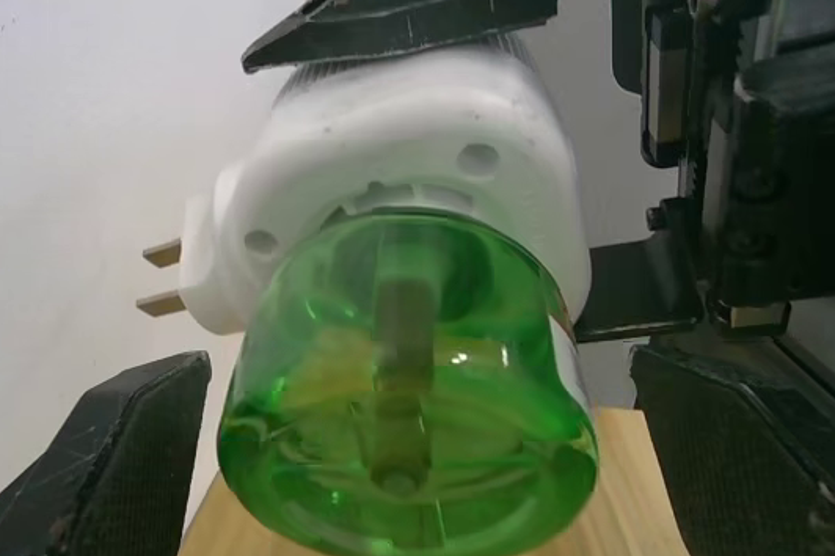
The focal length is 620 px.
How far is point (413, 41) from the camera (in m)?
0.095
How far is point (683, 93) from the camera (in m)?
0.113
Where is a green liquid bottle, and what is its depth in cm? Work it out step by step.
Location: (408, 424)
Edges: (231, 389), (578, 389)
Size in the image = 578 - 231 = 347 px
Physical size ~ 4.2 cm
Depth = focal length * physical size / size in the image = 620 * 4.2 / 347 = 7.5 cm
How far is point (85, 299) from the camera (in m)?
0.223
